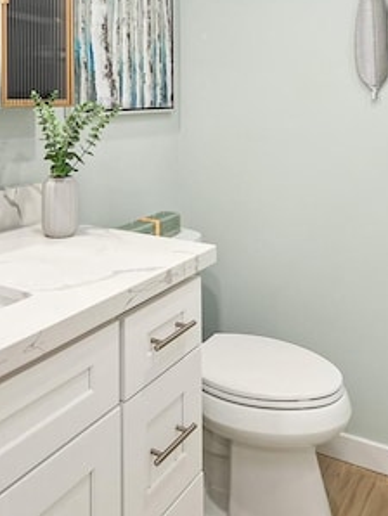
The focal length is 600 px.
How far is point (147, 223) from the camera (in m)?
2.193
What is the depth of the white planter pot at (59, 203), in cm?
163.2
